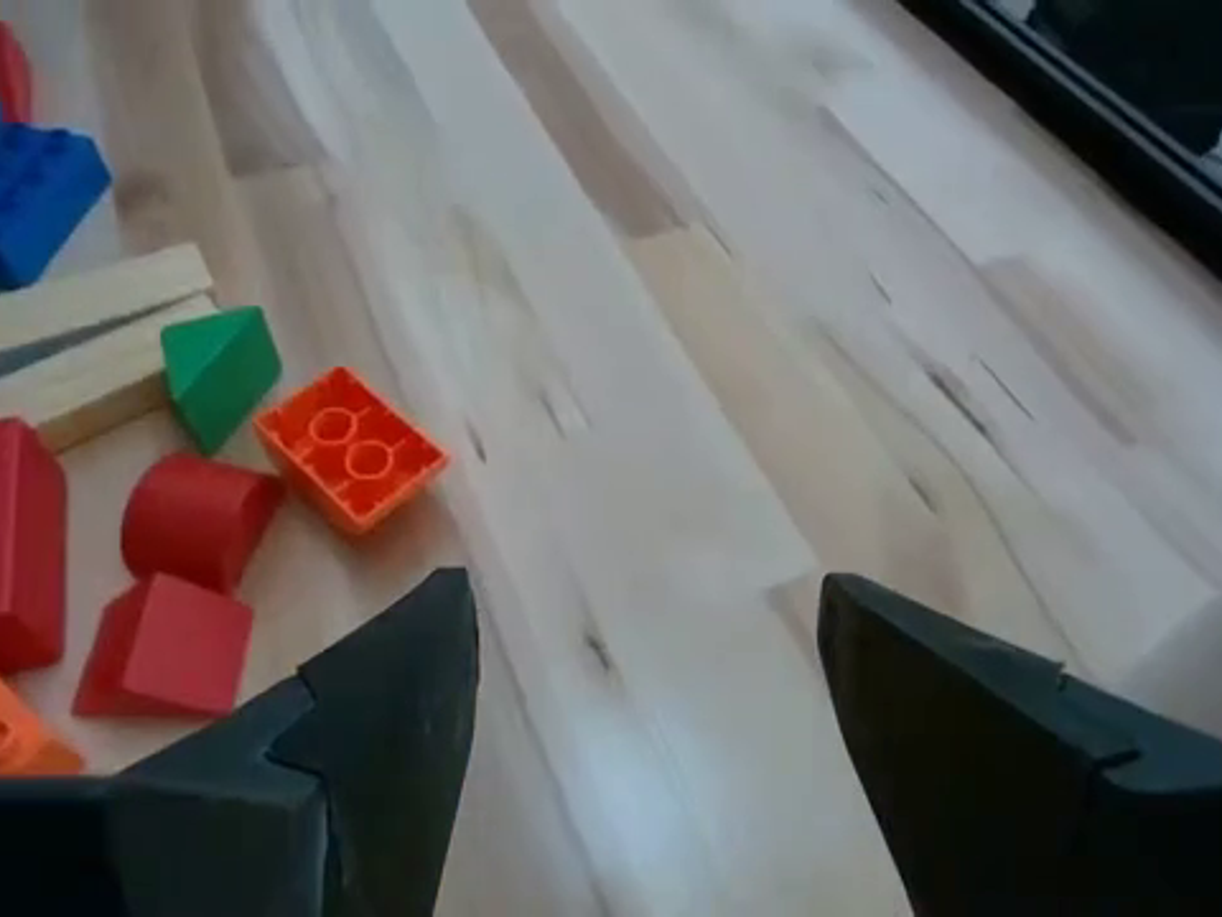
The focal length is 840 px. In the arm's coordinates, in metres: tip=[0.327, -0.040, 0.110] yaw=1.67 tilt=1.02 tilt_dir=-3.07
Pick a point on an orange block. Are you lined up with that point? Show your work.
Orange block: at (355, 457)
Going straight down, the gripper lands at: (597, 832)
Offset right in the picture ~ -0.069 m
Offset up in the picture ~ 0.092 m
Picture right, in the arm's axes = (cos(yaw), sin(yaw)) = (cos(1.67), sin(1.67)) = (-0.099, 0.995)
Picture up, in the arm's axes = (-sin(yaw), cos(yaw)) = (-0.995, -0.099)
Move = offset right * picture right + offset up * picture up = -0.069 * (-0.099, 0.995) + 0.092 * (-0.995, -0.099) = (-0.085, -0.078) m
New position = tip + move = (0.327, -0.040) + (-0.085, -0.078) = (0.242, -0.118) m
Distance to move = sqrt((-0.085)**2 + (-0.078)**2) = 0.115 m
Lined up (within 0.02 m)? 0.115 >= 0.02, so no
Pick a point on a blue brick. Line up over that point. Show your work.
Blue brick: at (3, 217)
Going straight down, the gripper lands at: (597, 832)
Offset right in the picture ~ -0.202 m
Offset up in the picture ~ 0.182 m
Picture right, in the arm's axes = (cos(yaw), sin(yaw)) = (cos(1.67), sin(1.67)) = (-0.099, 0.995)
Picture up, in the arm's axes = (-sin(yaw), cos(yaw)) = (-0.995, -0.099)
Move = offset right * picture right + offset up * picture up = -0.202 * (-0.099, 0.995) + 0.182 * (-0.995, -0.099) = (-0.161, -0.219) m
New position = tip + move = (0.327, -0.040) + (-0.161, -0.219) = (0.166, -0.259) m
Distance to move = sqrt((-0.161)**2 + (-0.219)**2) = 0.272 m
Lined up already (within 0.02 m)? 0.272 >= 0.02, so no
